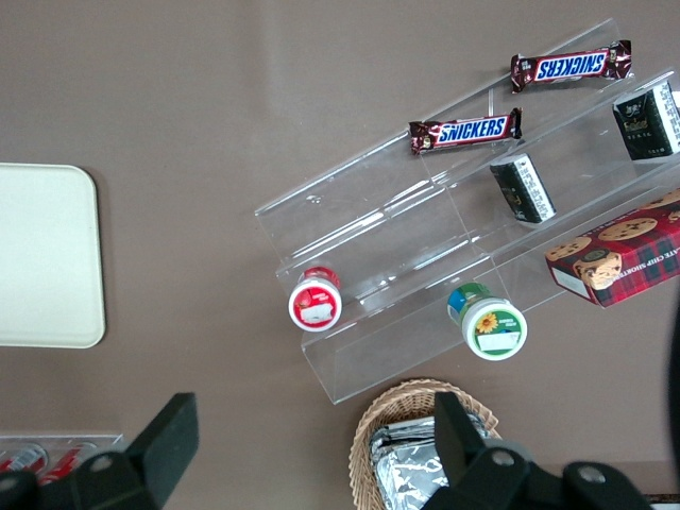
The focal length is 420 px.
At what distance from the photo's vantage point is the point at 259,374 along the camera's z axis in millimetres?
603

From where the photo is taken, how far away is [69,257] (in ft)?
1.884

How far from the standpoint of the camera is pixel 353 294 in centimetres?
58.3

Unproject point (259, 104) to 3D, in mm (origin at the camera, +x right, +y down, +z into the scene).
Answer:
(-111, -189, 542)

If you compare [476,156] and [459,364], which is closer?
[476,156]

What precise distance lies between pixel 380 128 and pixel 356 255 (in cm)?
17.1

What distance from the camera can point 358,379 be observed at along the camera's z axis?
1.615ft

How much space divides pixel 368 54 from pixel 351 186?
0.165 m

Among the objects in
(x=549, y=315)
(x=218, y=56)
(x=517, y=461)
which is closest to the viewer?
(x=517, y=461)

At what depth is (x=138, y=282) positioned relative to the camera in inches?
22.83

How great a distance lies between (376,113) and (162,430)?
0.492 meters

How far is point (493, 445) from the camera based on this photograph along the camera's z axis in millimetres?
108

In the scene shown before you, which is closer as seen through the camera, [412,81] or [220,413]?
[412,81]

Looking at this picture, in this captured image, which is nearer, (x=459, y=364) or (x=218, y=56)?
(x=218, y=56)

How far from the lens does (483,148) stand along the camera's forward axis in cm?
53.8

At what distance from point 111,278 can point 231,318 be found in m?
0.170

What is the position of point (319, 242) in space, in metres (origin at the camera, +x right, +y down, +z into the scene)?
(-0.037, -0.012, 0.570)

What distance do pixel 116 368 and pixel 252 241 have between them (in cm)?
27.0

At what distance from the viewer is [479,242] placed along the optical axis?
566 mm

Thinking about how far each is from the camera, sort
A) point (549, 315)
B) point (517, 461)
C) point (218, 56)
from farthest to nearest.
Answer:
1. point (549, 315)
2. point (218, 56)
3. point (517, 461)

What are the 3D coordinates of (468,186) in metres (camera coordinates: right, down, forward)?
(0.161, -0.087, 0.559)

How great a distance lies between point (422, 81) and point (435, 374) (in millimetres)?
400

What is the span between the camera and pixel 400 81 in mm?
538
